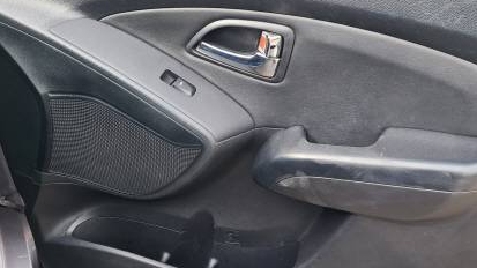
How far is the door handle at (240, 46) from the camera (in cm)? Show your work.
Edges: (190, 39), (287, 66)
True span ≈ 14.5 cm
Span in pixels = √((287 - 190)² + (66 - 39)²) = 101 px
Focal length ≈ 520 px
Distance = focal length · true span / span in pixels = 520 · 14.5 / 101 = 74.7 cm
